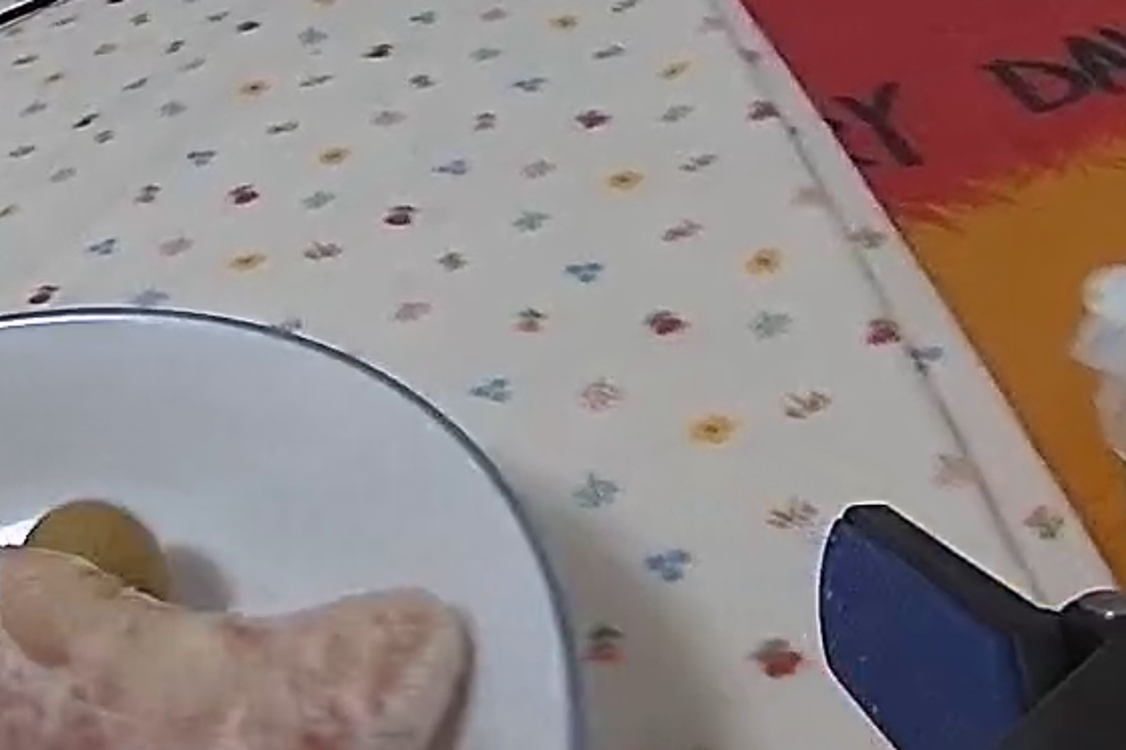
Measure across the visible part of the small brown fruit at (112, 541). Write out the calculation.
True span ≈ 2.1 cm
Edges: (44, 515), (166, 563)
Span in pixels = √((166 - 44)² + (563 - 515)²) = 131 px
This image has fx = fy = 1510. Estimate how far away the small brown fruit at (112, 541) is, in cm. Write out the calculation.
Depth = focal length × true span / span in pixels = 1510 × 2.1 / 131 = 24.2 cm
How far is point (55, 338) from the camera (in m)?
0.266
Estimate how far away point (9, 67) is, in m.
0.467
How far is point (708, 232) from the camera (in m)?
0.309
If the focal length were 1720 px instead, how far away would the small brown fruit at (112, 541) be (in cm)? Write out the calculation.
Depth = focal length × true span / span in pixels = 1720 × 2.1 / 131 = 27.6 cm
